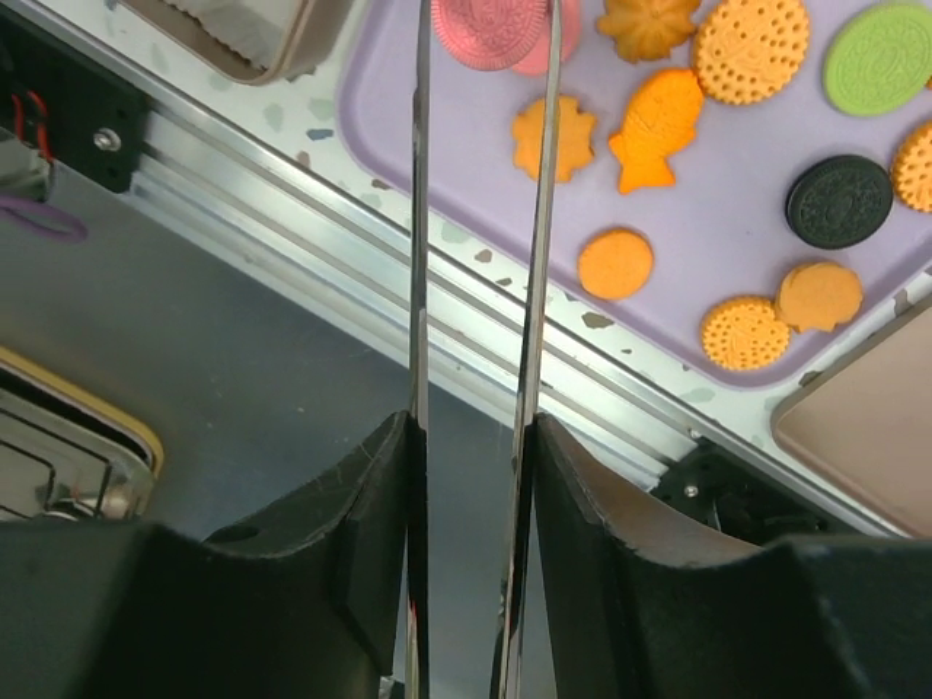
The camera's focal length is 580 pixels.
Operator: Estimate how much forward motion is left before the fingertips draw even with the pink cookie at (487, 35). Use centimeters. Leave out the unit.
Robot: 13.9
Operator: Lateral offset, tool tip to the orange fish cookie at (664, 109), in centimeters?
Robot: 9.0 right
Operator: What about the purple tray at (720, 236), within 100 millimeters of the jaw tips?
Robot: no
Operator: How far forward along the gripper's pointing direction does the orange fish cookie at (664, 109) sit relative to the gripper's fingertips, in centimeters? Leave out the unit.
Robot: 18.1
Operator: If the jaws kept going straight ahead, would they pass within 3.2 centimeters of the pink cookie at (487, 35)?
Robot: no
